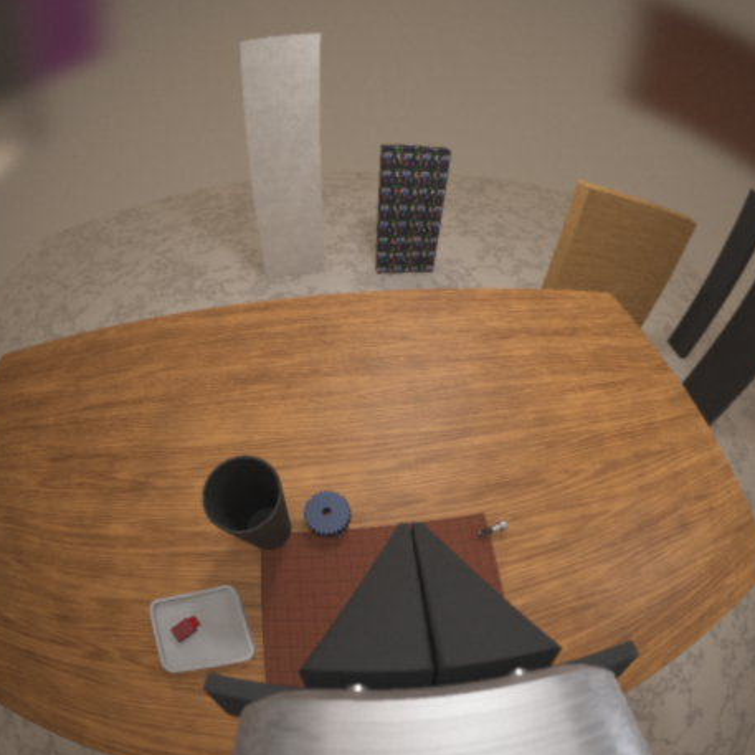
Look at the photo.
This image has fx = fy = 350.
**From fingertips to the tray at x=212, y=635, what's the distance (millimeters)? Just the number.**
345

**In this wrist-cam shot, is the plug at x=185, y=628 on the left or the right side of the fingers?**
left

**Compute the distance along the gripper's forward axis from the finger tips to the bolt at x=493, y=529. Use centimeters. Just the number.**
21.1

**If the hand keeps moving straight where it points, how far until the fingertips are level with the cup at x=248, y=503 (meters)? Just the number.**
0.216

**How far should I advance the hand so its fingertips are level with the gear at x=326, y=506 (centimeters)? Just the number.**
22.7

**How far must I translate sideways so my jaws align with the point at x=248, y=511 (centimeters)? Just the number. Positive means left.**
17.3

